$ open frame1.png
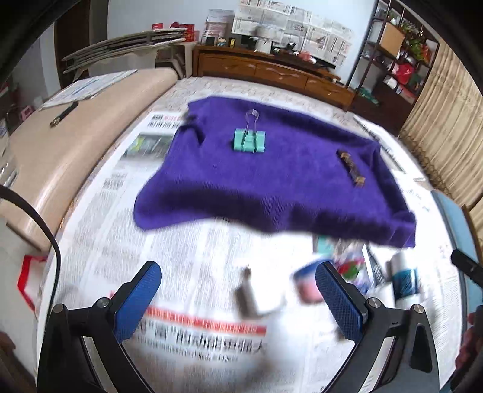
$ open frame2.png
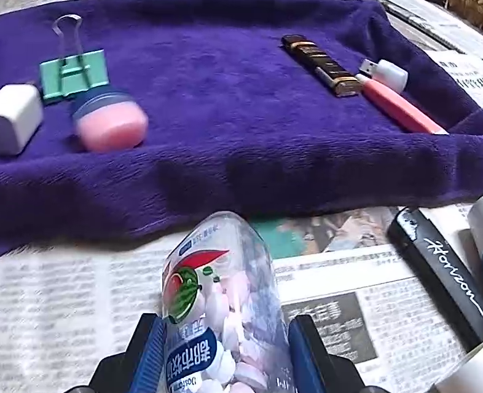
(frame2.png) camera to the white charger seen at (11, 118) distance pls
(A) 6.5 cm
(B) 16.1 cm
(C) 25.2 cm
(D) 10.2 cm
B
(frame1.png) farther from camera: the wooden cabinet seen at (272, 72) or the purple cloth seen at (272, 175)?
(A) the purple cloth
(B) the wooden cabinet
B
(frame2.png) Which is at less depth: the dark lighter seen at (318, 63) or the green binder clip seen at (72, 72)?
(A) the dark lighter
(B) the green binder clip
B
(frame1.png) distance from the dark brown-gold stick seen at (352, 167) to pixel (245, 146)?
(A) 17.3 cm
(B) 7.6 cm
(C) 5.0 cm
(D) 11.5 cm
A
